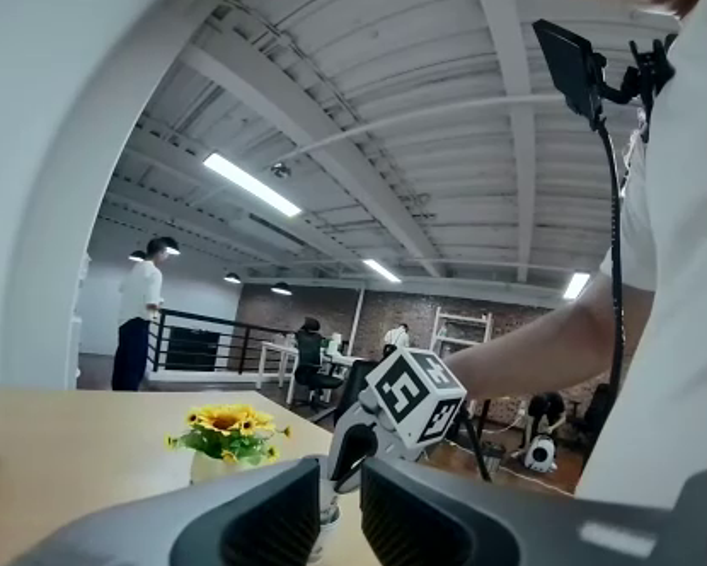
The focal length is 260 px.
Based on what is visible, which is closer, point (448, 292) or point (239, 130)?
point (239, 130)

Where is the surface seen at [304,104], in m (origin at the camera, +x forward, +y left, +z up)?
(1.764, 0.340, 1.349)

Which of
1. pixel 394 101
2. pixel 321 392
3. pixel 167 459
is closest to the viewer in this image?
pixel 167 459

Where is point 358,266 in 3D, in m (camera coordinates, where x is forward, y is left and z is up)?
(4.571, -0.092, 0.288)

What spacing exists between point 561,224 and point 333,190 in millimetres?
2600

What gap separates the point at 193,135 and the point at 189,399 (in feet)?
8.77

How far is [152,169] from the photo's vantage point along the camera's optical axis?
2.73 meters

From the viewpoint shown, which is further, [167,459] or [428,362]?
[167,459]

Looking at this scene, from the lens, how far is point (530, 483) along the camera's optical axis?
1.93 metres

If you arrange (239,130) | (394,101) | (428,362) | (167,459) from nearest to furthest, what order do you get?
(428,362) < (167,459) < (394,101) < (239,130)

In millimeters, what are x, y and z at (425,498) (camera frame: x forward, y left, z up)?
(61, -24, -64)

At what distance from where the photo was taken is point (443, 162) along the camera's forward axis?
2.28 m

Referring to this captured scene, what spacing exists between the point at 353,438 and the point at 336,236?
385.7 cm

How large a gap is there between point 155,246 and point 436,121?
240.5 cm

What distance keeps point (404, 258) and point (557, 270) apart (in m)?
2.17

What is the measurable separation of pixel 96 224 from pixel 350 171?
4386 millimetres

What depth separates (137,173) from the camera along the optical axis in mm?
2791

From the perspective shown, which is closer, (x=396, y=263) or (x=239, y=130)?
(x=239, y=130)

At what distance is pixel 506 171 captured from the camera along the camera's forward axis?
214.0cm

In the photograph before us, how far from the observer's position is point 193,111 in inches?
76.44

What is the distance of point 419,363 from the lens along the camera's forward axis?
241 millimetres

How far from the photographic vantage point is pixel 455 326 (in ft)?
13.83

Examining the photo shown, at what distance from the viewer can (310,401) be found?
309.9cm
